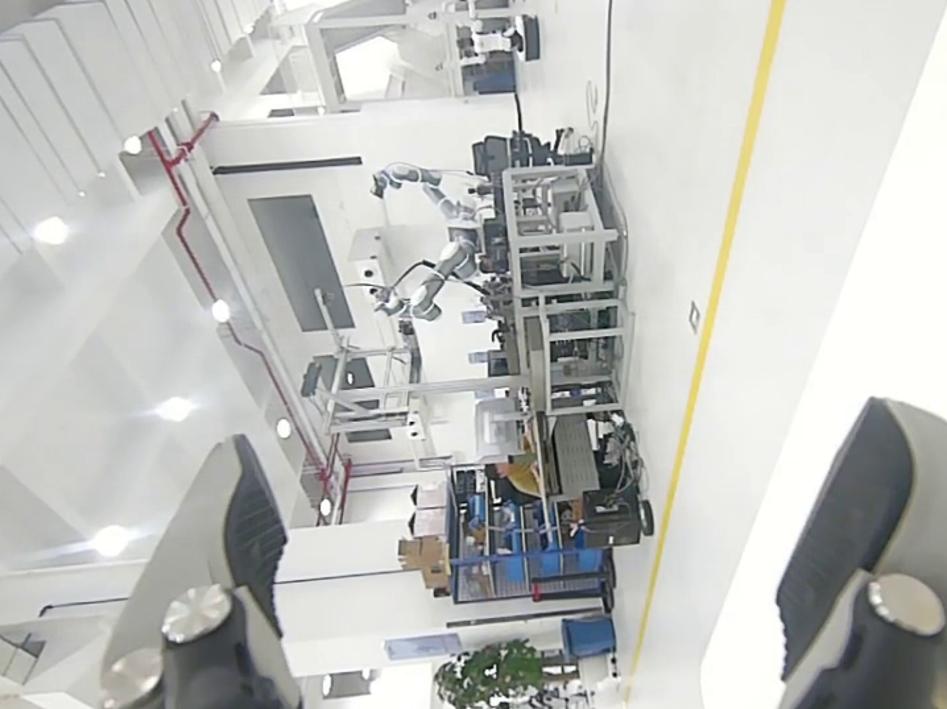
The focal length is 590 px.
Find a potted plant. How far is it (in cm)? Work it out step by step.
Position in the image: (507, 667)
Edge pixels: (437, 691), (544, 656)
Apparent size = sqrt((544 - 437)**2 + (691 - 656)**2) = 113 px
Actual size ~ 116.7 cm
Distance = focal length * actual size / apparent size = 590 * 116.7 / 113 = 609.3 cm
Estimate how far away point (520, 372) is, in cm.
455.1
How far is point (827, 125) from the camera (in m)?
1.608
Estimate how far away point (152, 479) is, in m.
5.717
